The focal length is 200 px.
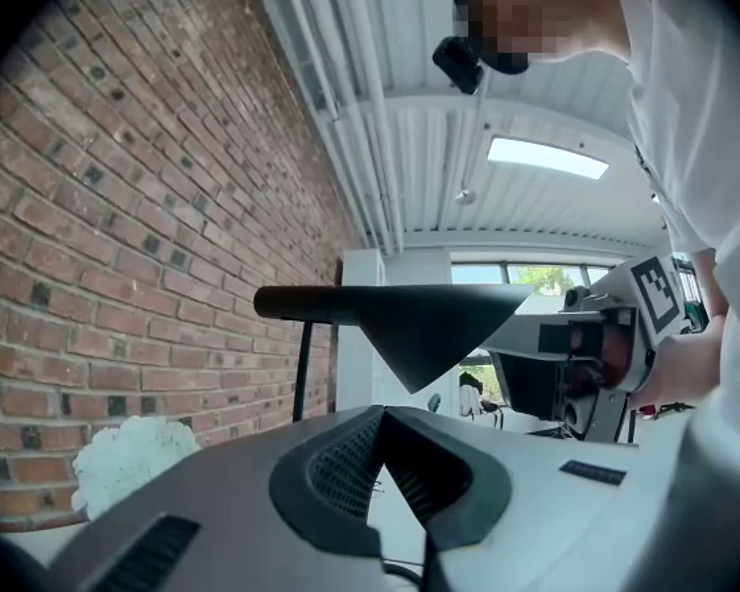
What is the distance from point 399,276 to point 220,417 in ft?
8.190

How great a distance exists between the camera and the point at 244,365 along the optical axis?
0.595 meters

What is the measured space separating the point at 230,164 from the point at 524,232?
3.443 m

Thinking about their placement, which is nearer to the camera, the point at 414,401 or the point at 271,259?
the point at 271,259

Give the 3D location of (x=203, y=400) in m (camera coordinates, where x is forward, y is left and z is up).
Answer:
(0.420, 0.462, -0.277)

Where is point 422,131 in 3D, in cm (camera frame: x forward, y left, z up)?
(144.5, -43.7, 145.0)

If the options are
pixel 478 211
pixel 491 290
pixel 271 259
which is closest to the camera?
pixel 491 290

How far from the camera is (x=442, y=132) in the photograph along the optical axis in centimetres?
142.4

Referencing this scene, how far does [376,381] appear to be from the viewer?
49.91 inches

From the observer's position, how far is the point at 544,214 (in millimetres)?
2090

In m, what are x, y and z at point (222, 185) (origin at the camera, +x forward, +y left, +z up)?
(0.509, 0.461, 0.350)

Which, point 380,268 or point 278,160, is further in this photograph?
point 380,268

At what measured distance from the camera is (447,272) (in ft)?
8.582

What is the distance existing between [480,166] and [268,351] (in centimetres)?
232.5

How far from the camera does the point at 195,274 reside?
1.461ft

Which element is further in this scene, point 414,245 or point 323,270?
point 414,245

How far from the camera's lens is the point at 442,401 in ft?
6.794

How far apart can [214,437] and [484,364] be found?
2.918 metres

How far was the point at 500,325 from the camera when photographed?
12.0cm

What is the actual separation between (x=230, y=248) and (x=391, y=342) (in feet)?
2.110

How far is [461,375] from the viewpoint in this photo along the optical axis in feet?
7.790

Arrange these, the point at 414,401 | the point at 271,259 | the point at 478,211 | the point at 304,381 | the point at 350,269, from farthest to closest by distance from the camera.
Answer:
the point at 478,211, the point at 414,401, the point at 350,269, the point at 271,259, the point at 304,381

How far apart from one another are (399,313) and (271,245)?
78.3 centimetres
